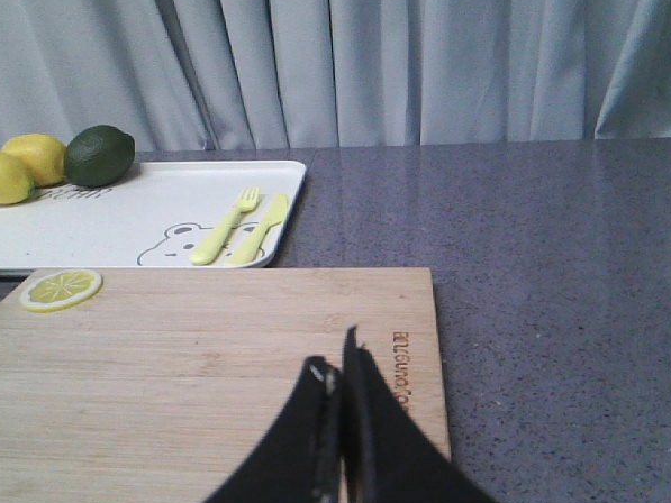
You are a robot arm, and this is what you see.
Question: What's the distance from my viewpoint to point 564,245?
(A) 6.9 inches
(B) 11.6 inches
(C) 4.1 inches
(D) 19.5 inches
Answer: D

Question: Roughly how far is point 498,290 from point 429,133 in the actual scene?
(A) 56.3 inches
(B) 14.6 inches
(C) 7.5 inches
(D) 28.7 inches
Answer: B

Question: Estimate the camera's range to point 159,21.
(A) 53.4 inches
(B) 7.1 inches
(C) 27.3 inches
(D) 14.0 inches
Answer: C

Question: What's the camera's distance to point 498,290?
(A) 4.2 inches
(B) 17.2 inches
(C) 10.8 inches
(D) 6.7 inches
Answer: B

